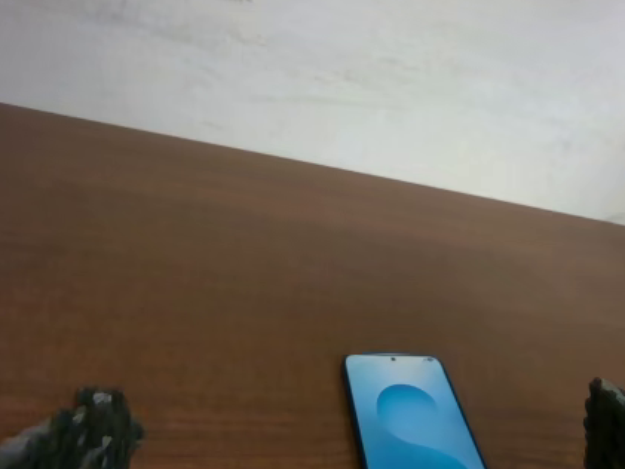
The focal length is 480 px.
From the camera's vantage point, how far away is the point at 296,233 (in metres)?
0.474

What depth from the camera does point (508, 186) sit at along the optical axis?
645 millimetres

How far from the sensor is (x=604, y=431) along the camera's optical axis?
0.275ft

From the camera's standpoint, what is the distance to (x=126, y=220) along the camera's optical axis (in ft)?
1.430

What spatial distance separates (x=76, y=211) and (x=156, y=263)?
0.096 m

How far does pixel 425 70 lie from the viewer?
0.566 metres

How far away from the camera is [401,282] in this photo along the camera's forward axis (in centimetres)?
44.0

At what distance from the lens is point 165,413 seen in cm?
28.1

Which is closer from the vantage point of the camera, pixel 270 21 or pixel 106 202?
pixel 106 202

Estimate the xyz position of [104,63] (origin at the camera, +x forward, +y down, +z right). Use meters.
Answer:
(0.561, -0.190, -0.228)

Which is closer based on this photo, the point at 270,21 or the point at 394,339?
the point at 394,339

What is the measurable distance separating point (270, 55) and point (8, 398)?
42.3 cm

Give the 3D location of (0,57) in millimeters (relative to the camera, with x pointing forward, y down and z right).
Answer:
(557, -191, -334)

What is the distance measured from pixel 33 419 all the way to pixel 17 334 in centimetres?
6.7

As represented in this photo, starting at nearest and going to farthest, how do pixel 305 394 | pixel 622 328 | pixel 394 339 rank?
pixel 305 394 → pixel 394 339 → pixel 622 328

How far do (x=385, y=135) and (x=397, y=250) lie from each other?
0.185 m

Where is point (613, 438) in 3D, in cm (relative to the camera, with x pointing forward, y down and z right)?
(8.1, 3.7, 5.5)

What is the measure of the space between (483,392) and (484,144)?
0.375 meters

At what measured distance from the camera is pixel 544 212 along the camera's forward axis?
0.652 metres

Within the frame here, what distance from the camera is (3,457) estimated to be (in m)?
0.069

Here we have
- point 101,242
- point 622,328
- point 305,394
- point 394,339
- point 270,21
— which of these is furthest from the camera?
point 270,21

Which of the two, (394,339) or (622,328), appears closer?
(394,339)
